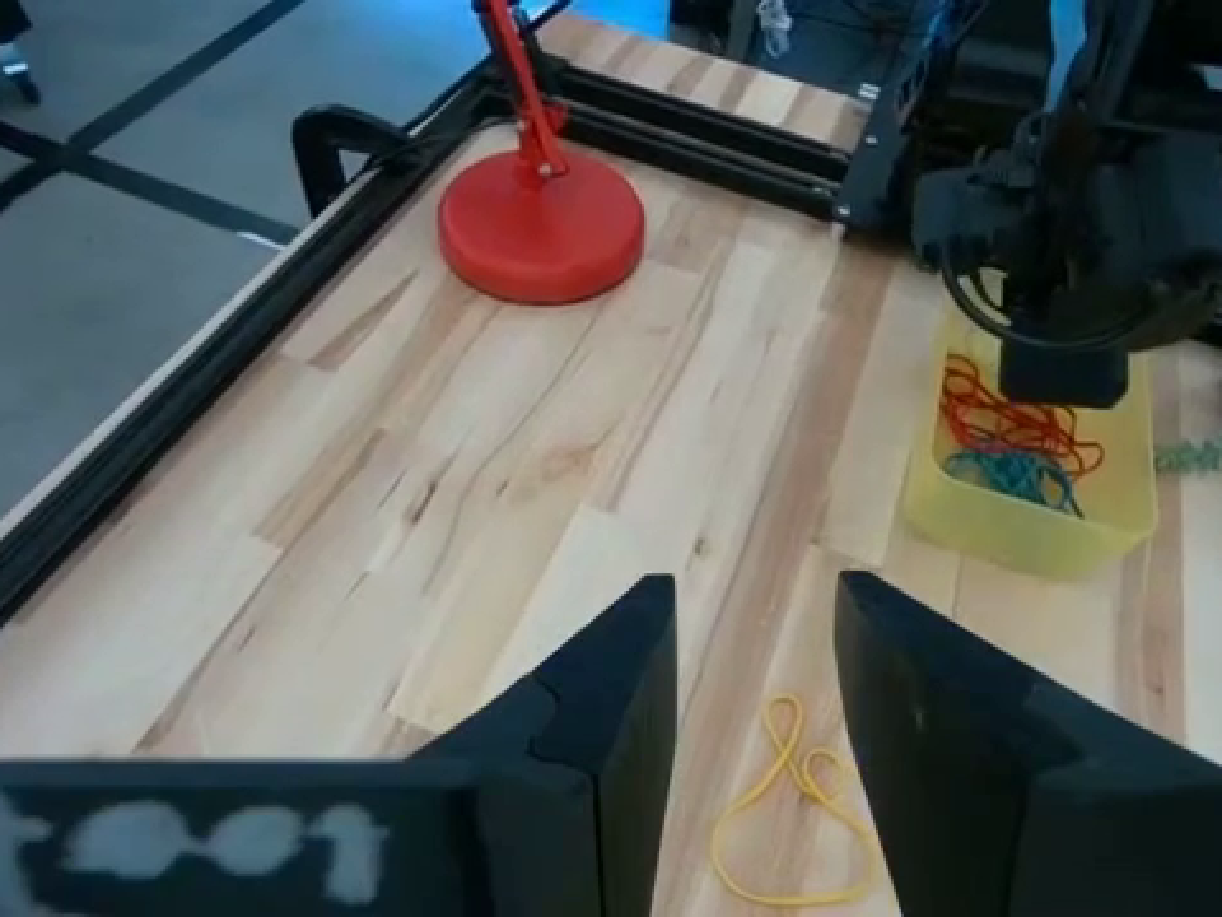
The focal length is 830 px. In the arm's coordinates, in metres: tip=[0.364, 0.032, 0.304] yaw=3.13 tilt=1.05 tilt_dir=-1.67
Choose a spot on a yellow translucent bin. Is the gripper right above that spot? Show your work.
Yellow translucent bin: pixel (1032, 538)
Where the gripper would land: below the image
Offset right in the image ≈ 0.220 m
Offset up in the image ≈ 0.208 m
Image right, in the arm's axes = (cos(yaw), sin(yaw)) = (cos(3.13), sin(3.13)) = (-1.000, 0.012)
Image up, in the arm's axes = (-sin(yaw), cos(yaw)) = (-0.012, -1.000)
Move = offset right × image right + offset up × image up = 0.220 × (-1.000, 0.012) + 0.208 × (-0.012, -1.000) = (-0.222, -0.205) m
Goal = tip + move = (0.364, 0.032) + (-0.222, -0.205) = (0.142, -0.173) m
Distance to move = √((-0.222)² + (-0.205)²) = 0.302 m
Lined up (within 0.02 m)? 0.302 ≥ 0.02, so no
